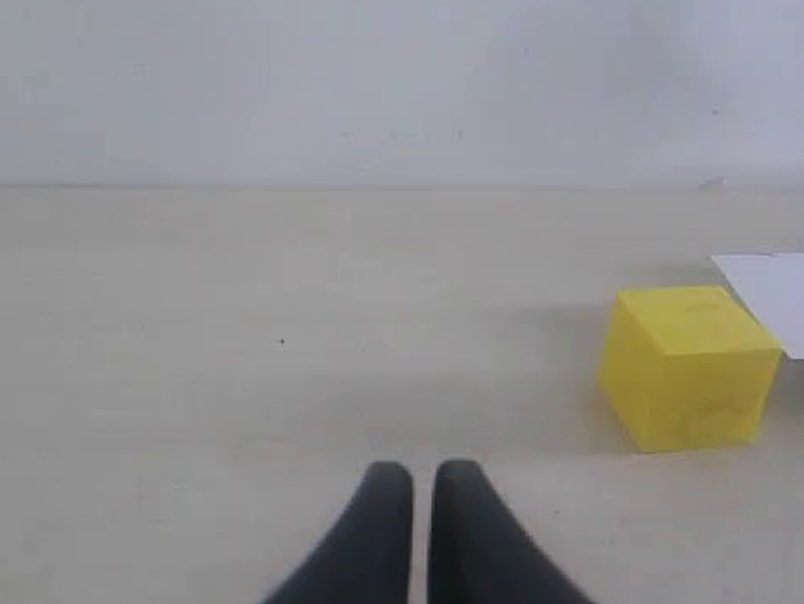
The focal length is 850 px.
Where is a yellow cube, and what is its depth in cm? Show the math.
Pixel: (690, 368)
Opposite edges: (597, 372), (778, 364)
Size in pixels = √((778 - 597)² + (372 - 364)²) = 181 px
Actual size ≈ 8.9 cm
Distance from the camera = focal length · actual size / size in pixels = 850 · 8.9 / 181 = 41.8 cm
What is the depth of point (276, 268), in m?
0.55
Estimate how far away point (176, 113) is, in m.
0.61
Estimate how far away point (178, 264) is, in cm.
54.5
